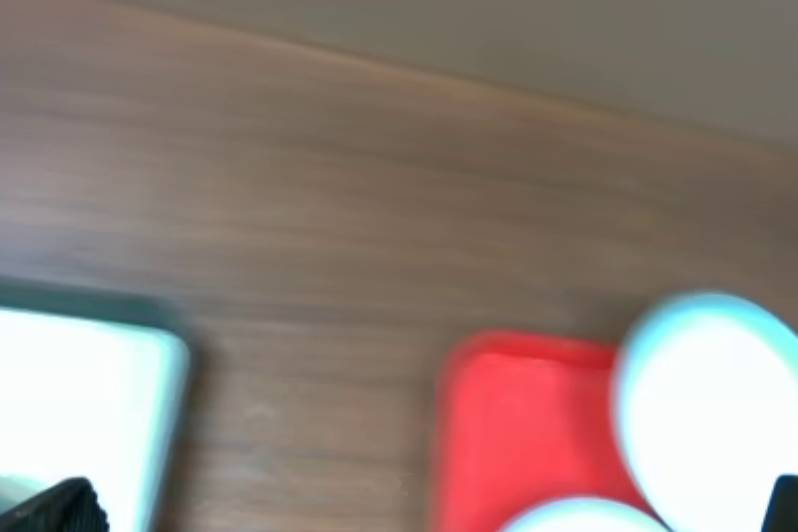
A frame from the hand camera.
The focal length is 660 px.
If this photo were cut into a left photo and a right photo, which one, left or right, would the red tray @ column 526, row 451 mostly fit into?
right

After exchanging the two side halves of this picture, would the left half contain the part of the red tray @ column 526, row 451?
yes

